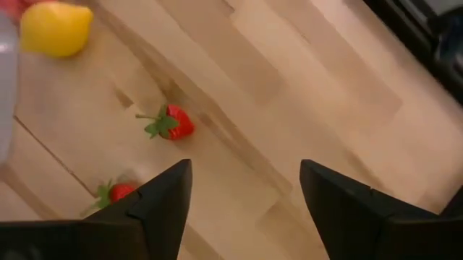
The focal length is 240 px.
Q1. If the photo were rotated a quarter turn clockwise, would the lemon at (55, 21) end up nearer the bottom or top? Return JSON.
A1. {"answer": "top"}

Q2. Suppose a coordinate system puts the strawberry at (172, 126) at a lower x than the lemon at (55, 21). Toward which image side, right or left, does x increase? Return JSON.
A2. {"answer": "left"}

